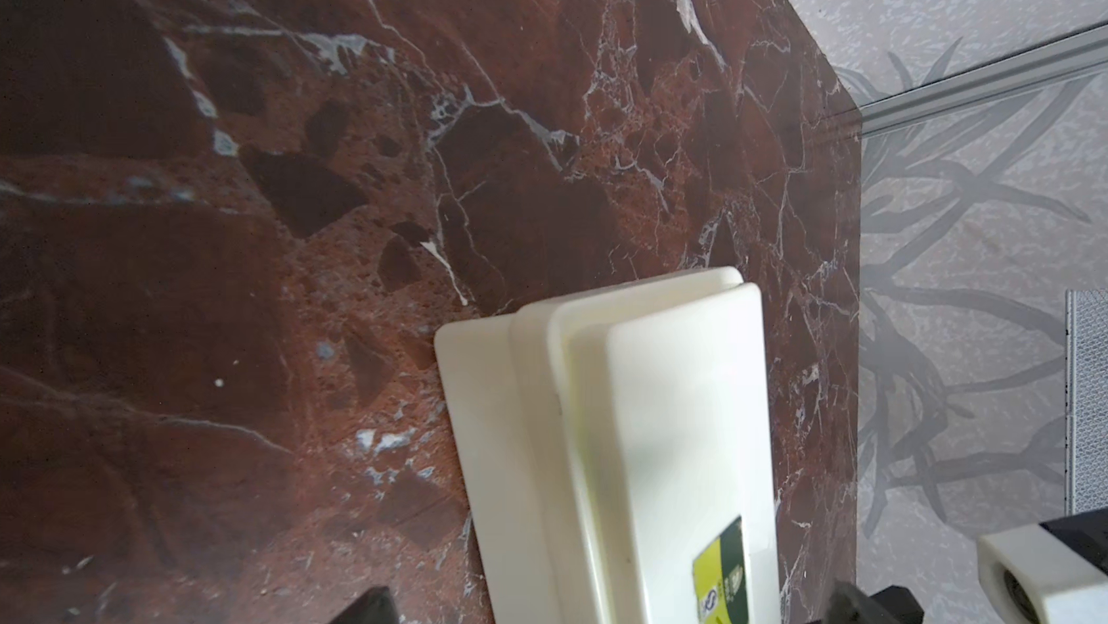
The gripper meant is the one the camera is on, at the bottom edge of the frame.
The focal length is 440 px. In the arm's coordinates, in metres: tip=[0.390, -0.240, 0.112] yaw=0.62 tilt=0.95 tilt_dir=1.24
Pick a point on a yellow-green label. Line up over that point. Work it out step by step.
Yellow-green label: at (718, 565)
Going straight down, the gripper lands at: (405, 511)
Gap right in the picture ≈ 0.054 m
Gap up in the picture ≈ -0.009 m
Picture right, in the arm's axes = (cos(yaw), sin(yaw)) = (cos(0.62), sin(0.62)) = (0.814, 0.581)
Picture up, in the arm's axes = (-sin(yaw), cos(yaw)) = (-0.581, 0.814)
Move = gap right × picture right + gap up × picture up = 0.054 × (0.814, 0.581) + (-0.009) × (-0.581, 0.814) = (0.049, 0.024) m
Target = tip + move = (0.390, -0.240) + (0.049, 0.024) = (0.439, -0.216) m
Length of the move = √(0.049² + 0.024²) = 0.055 m
Lined up to begin with (within 0.02 m)? 0.055 ≥ 0.02, so no
